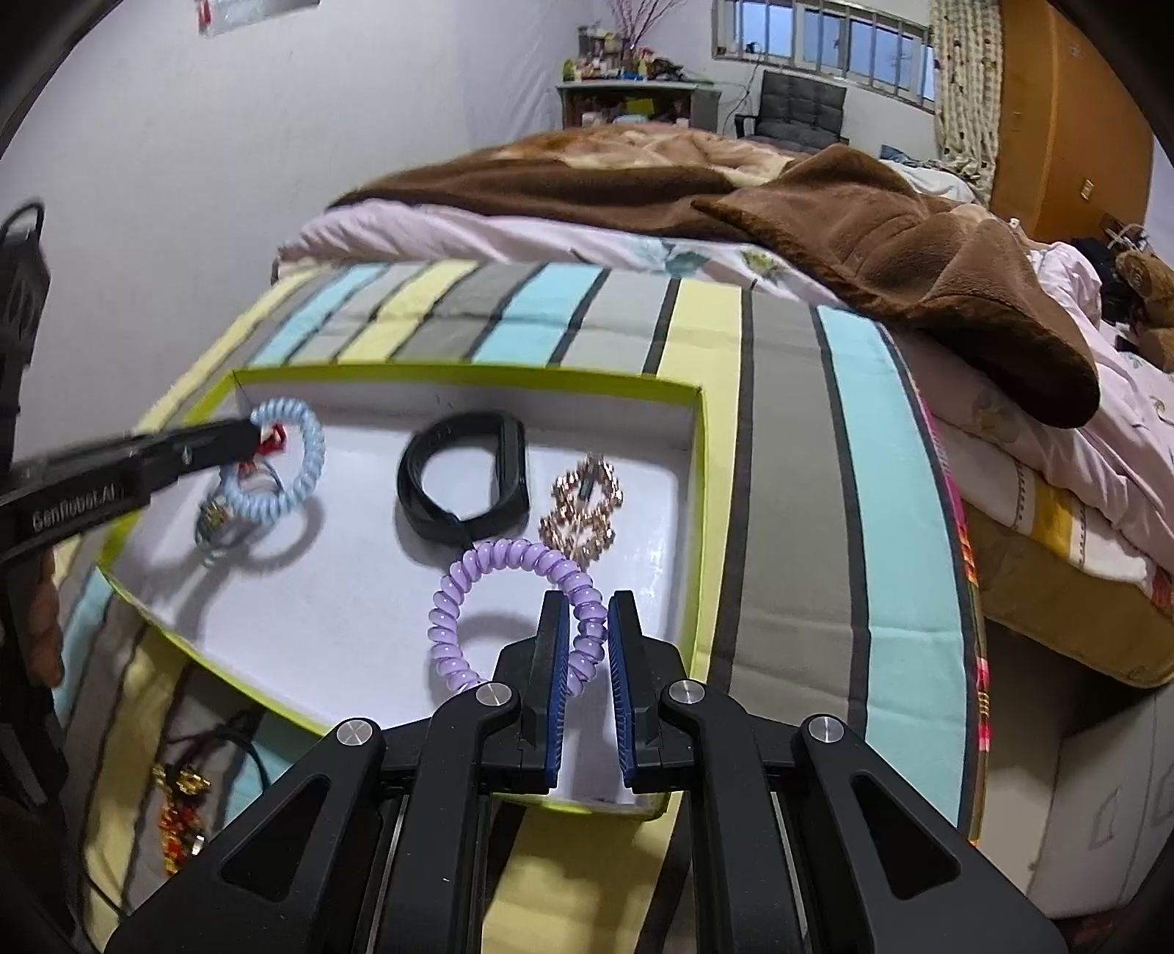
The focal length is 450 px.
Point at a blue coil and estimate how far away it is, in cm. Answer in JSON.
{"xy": [258, 508], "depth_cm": 14.3}
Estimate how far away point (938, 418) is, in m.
0.354
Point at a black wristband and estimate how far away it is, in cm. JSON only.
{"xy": [438, 525], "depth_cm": 15.8}
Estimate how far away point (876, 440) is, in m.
0.190
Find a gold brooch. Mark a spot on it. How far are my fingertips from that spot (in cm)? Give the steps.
Where the fingertips would meet: at (587, 617), depth: about 12.9 cm
Gold brooch: at (577, 528), depth: about 16.7 cm
Forward = object depth - fingertip depth = 16.7 - 12.9 = 3.8 cm
Right of the fingertips: about -0.4 cm
Down from the fingertips: about -2.4 cm
Total distance = sqrt(forward^2 + right^2 + down^2) = sqrt(3.8^2 + (-0.4)^2 + (-2.4)^2) = 4.5 cm
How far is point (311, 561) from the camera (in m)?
0.164
